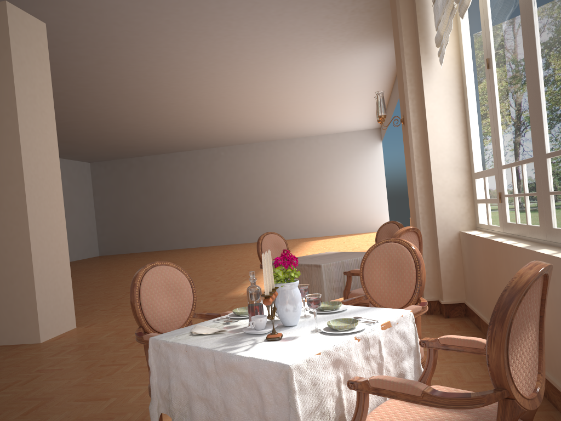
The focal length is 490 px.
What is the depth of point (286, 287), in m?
1.879
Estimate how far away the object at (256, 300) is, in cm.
199.0
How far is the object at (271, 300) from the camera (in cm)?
176.2
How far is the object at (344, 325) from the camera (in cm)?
180.5
